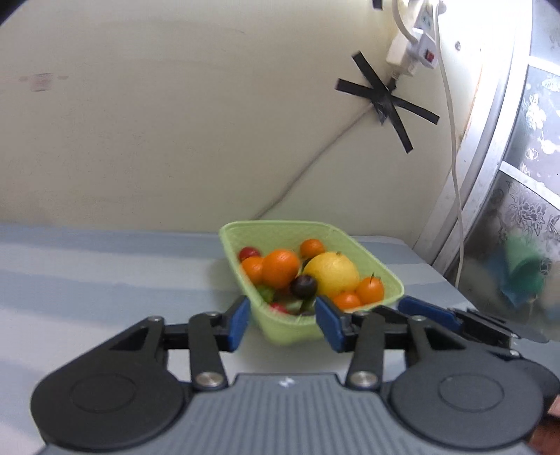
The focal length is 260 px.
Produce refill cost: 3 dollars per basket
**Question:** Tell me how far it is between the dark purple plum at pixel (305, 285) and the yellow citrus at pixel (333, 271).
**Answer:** 35 millimeters

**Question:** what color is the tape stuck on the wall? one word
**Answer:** Black

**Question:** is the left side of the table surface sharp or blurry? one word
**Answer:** Blurry

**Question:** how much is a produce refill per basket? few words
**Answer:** 3 dollars per basket

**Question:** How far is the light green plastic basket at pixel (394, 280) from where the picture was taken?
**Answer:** 274 millimeters

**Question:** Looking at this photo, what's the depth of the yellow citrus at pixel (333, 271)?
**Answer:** 259 millimeters

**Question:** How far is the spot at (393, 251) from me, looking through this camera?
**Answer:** 455 millimeters

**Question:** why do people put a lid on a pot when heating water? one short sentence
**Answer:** A lid traps heat so the water boils faster.

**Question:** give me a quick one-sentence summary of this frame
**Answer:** A green basket of colorful round produce sits on a table against a pale wall, with black gripper fingers in the foreground.

